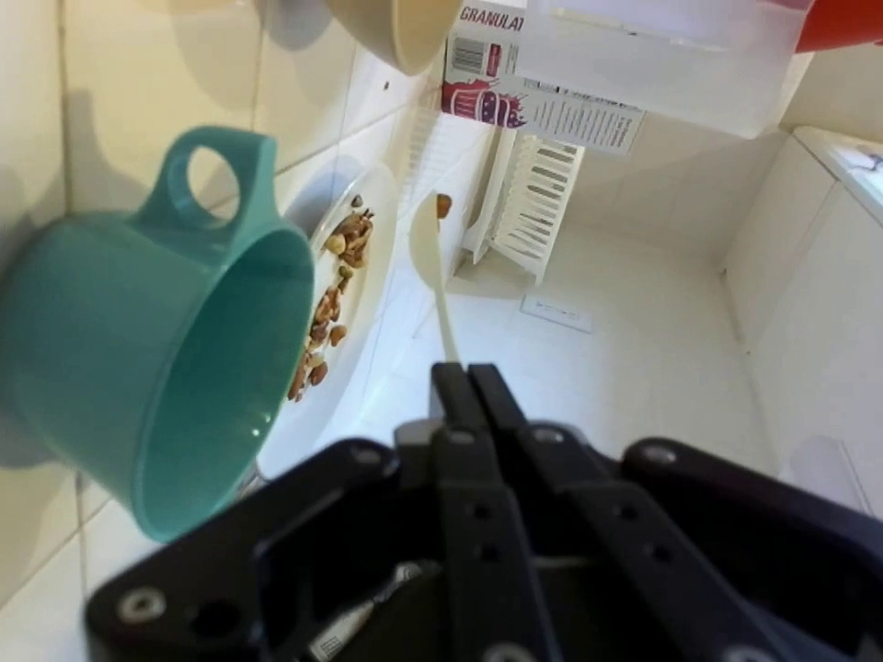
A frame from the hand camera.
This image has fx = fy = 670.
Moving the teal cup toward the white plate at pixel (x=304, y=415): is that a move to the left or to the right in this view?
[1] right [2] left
[1]
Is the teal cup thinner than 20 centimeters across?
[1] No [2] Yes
[2]
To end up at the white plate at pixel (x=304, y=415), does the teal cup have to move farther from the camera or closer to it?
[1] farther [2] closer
[1]
